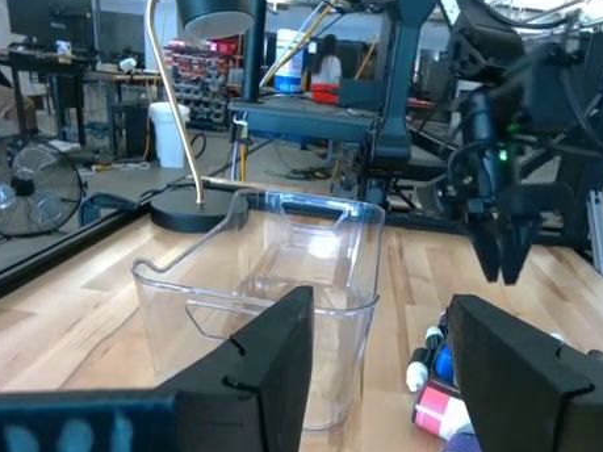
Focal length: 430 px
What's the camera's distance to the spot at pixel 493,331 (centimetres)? approximately 7.8 centimetres
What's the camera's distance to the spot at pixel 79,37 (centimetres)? approximately 362.3 centimetres
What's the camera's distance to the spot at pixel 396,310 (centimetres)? approximately 44.4 centimetres
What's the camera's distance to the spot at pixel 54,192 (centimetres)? approximately 223.8 centimetres
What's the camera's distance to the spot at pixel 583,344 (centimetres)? approximately 41.7 centimetres
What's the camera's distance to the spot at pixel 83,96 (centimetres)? approximately 363.2 centimetres
